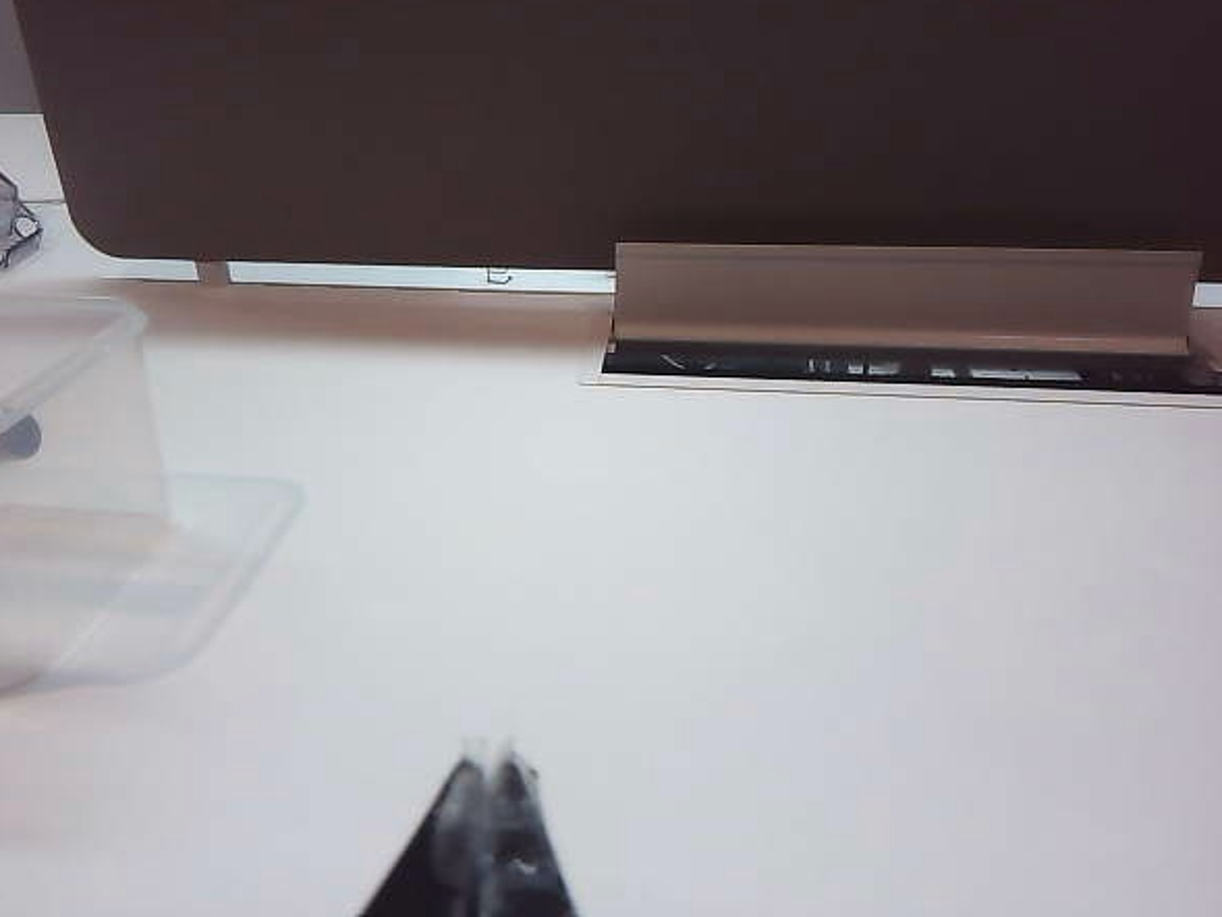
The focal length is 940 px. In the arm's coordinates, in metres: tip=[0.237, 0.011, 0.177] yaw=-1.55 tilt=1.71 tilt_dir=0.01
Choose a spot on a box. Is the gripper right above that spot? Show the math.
Box: pixel (19, 503)
Spot straight below the gripper: below the image
Error right in the image ≈ -0.204 m
Error up in the image ≈ 0.232 m
Image right, in the arm's axes = (cos(yaw), sin(yaw)) = (cos(-1.55), sin(-1.55)) = (0.021, -1.000)
Image up, in the arm's axes = (-sin(yaw), cos(yaw)) = (1.000, 0.021)
Move = error right · image right + error up · image up = -0.204 · (0.021, -1.000) + 0.232 · (1.000, 0.021) = (0.228, 0.209) m
Target = tip + move = (0.237, 0.011) + (0.228, 0.209) = (0.465, 0.220) m
Distance to move = √(0.228² + 0.209²) = 0.309 m
Lined up (within 0.02 m)? 0.309 ≥ 0.02, so no
